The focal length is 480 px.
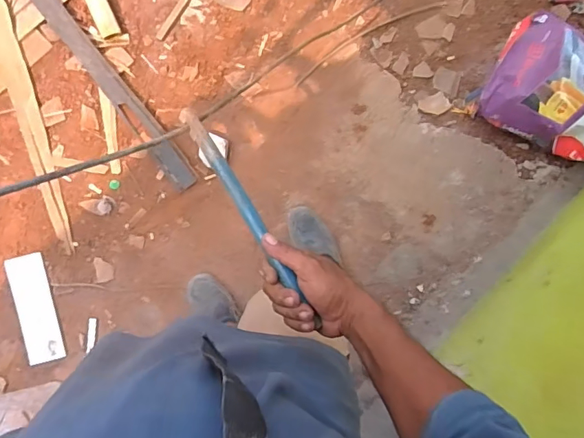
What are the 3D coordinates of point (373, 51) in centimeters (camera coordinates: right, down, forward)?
(24.6, -50.3, 139.4)

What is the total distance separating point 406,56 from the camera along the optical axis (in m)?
1.405

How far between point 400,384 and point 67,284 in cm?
110.5

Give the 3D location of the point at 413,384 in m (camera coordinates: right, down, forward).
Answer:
(0.123, 0.167, 0.493)

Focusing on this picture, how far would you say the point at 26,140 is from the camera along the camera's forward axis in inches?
52.28

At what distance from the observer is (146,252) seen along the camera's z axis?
136.1 cm

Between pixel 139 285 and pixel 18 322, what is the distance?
1.073 ft

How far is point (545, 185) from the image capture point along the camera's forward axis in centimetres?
136.7

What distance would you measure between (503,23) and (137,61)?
3.589 feet

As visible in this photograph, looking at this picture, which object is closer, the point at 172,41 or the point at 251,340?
the point at 251,340

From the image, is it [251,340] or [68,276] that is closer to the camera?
[251,340]

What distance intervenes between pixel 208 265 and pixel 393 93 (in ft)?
2.408

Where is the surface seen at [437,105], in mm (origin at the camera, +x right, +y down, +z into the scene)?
(439, -343, 1402)

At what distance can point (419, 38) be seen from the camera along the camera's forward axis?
1408 millimetres

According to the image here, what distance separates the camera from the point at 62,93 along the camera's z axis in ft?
4.375

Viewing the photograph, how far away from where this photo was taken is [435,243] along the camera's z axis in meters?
1.354

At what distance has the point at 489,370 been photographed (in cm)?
107.2

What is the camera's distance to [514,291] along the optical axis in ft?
3.926

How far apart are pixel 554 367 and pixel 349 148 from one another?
29.10 inches

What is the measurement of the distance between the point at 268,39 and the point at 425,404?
1166mm

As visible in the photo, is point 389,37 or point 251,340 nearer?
point 251,340
